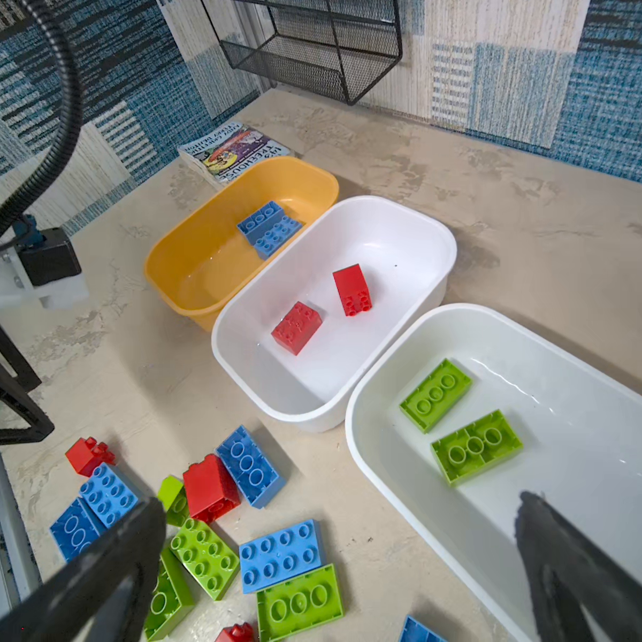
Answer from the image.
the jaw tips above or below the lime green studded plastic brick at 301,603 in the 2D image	above
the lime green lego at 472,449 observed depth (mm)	295
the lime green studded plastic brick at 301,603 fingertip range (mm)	235
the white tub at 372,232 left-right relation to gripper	right
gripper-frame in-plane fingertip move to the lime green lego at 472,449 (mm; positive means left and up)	(-110, -136)
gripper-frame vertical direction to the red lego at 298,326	down
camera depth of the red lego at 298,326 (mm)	395
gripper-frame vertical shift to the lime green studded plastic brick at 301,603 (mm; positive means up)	-215
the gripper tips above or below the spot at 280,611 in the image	above
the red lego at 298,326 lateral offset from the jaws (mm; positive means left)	+42
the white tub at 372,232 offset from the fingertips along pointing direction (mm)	380
